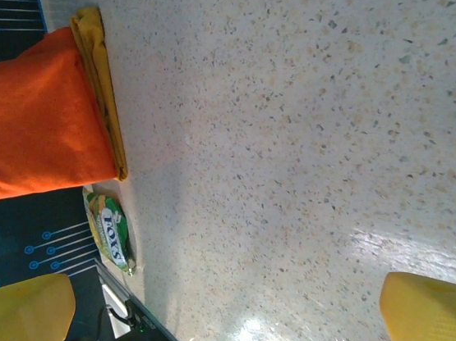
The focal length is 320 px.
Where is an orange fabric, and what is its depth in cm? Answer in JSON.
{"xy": [33, 136], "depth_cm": 38.5}
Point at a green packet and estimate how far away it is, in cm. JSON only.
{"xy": [108, 222], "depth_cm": 51.4}
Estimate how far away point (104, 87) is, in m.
0.406
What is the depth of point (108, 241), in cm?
52.6
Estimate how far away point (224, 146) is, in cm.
24.9
